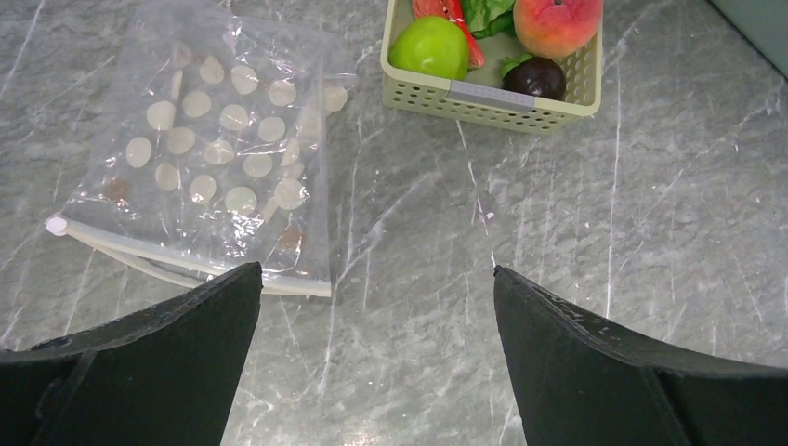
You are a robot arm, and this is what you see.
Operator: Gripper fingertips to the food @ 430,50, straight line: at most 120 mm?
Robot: no
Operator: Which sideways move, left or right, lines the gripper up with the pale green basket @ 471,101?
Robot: right
